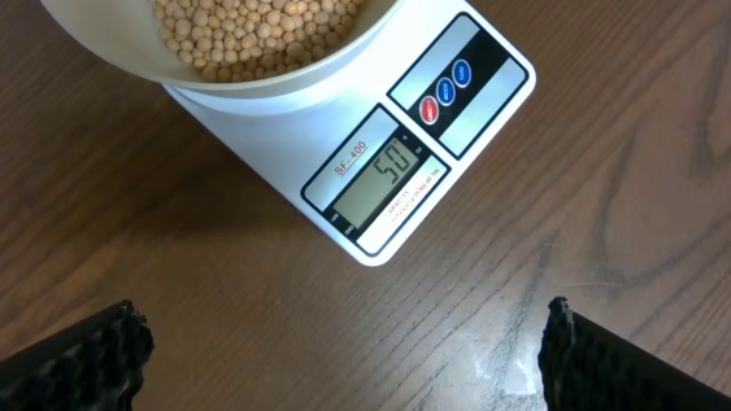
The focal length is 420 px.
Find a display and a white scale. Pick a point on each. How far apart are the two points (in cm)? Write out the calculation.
Display: pixel (392, 165), depth ≈ 23.8 cm
White scale: pixel (364, 156), depth ≈ 23.7 cm
Difference across the image ≈ 1.7 cm
Depth difference = 23.8 - 23.7 = 0.1 cm
Total distance = sqrt(difference across the image^2 + depth difference^2) = sqrt(1.7^2 + 0.1^2) = 1.7 cm
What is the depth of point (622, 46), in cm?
26.4
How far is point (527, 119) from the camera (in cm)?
25.9
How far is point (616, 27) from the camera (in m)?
0.27
